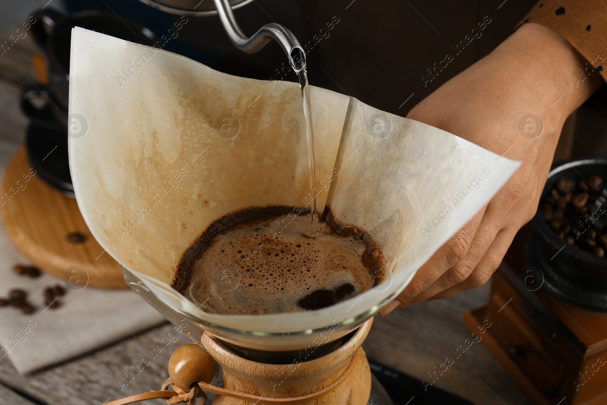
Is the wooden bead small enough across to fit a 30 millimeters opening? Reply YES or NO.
YES
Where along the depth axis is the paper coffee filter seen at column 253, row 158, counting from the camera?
357 millimeters from the camera.
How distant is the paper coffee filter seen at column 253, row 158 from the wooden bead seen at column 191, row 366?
Best guess: 95 millimeters.
